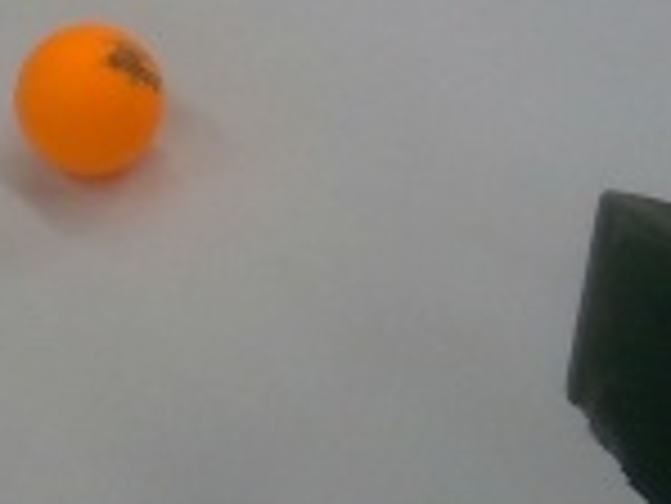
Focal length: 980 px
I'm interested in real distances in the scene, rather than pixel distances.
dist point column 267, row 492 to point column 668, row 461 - 0.130 m
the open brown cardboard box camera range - not in view
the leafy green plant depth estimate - leafy green plant not visible
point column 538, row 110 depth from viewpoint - 0.305 m
